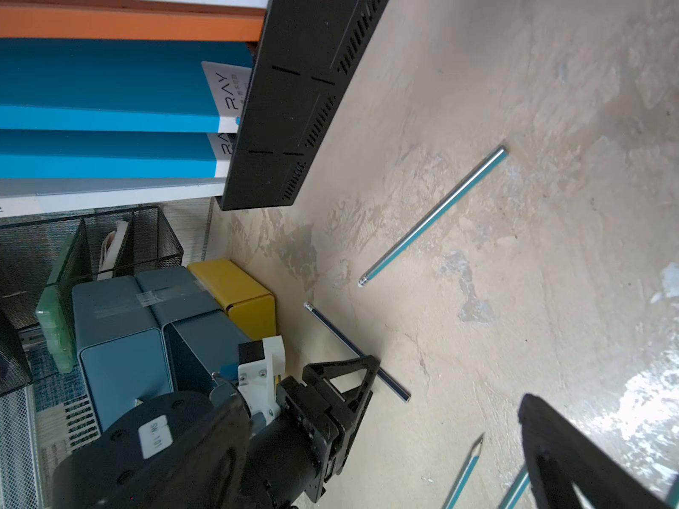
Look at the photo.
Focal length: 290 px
<question>does the tool need to go right to center on the dark pencil near x=332, y=327</question>
<answer>No</answer>
<question>Tell me the distance between the camera and the dark pencil near x=332, y=327.</question>
<answer>Around 0.368 m.</answer>
